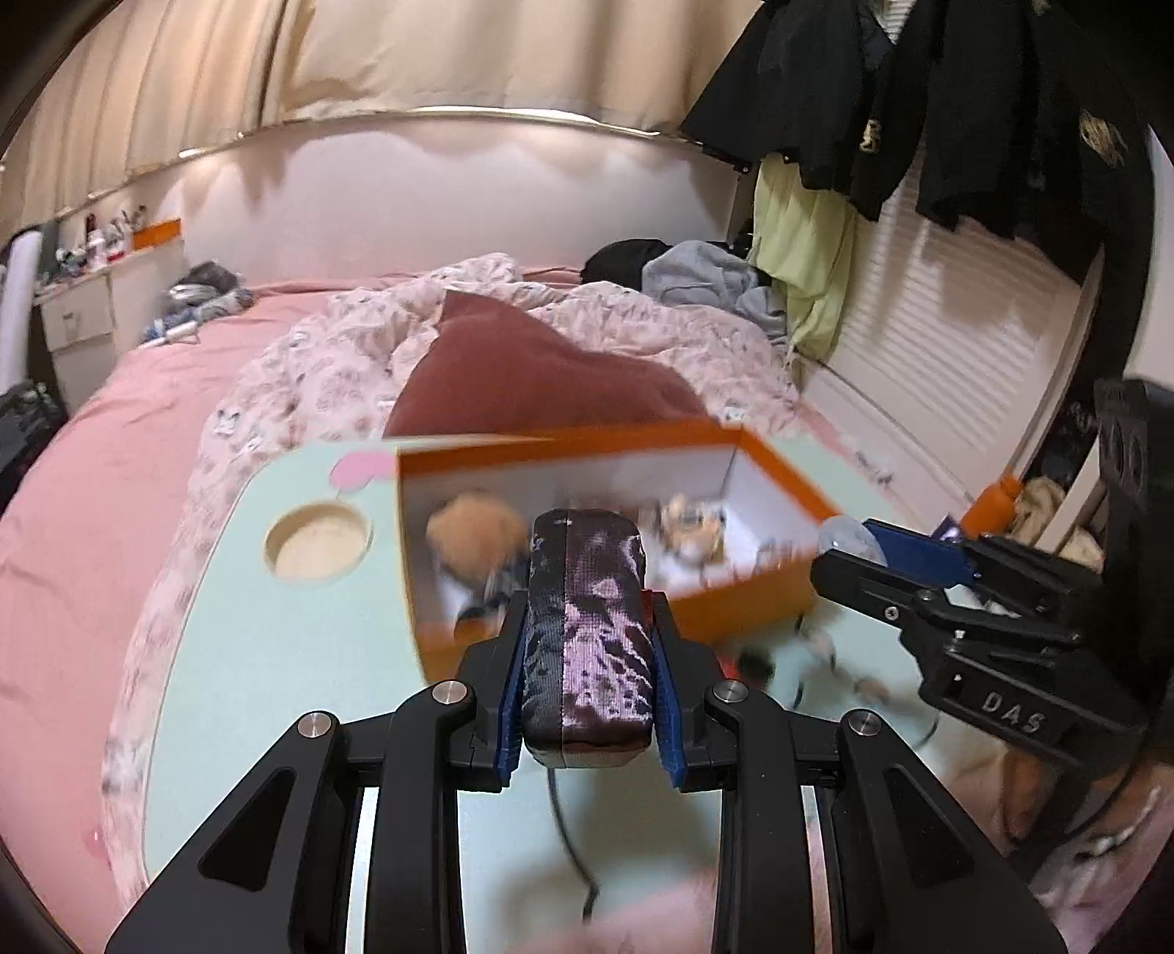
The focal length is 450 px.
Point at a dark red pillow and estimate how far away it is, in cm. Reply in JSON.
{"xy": [499, 372], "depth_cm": 40.2}
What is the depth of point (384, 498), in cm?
29.6
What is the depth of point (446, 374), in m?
0.404
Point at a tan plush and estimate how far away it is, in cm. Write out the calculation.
Position in the image: (478, 531)
Opposite edges: (444, 565), (508, 504)
Span in pixels = sqrt((508 - 444)^2 + (565 - 504)^2) = 88 px
Physical span: about 5.0 cm
Distance from the camera = focal length * physical span / span in pixels = 450 * 5.0 / 88 = 25.6 cm
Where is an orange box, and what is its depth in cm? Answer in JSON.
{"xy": [703, 461], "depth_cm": 31.6}
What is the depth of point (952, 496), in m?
0.638
